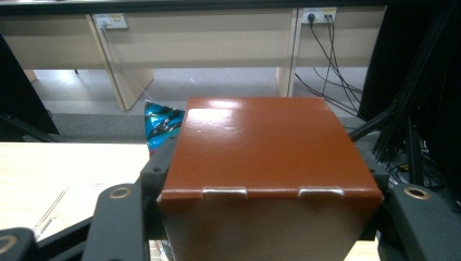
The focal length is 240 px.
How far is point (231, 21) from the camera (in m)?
1.323
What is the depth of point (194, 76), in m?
2.152
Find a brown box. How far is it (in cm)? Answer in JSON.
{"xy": [269, 158], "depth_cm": 7.2}
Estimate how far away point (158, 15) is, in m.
1.317
